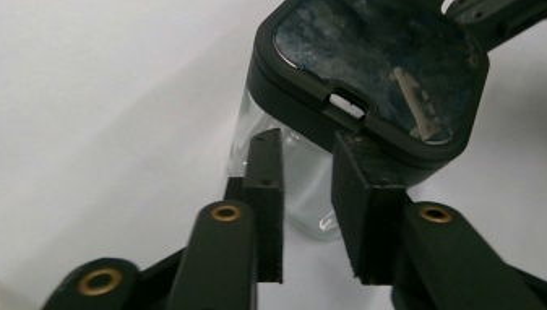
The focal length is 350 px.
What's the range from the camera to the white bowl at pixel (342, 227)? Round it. I don't see any white bowl in this image.
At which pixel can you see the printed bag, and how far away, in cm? There isn't a printed bag in this view.
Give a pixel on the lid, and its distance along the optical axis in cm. (379, 57), 12 cm
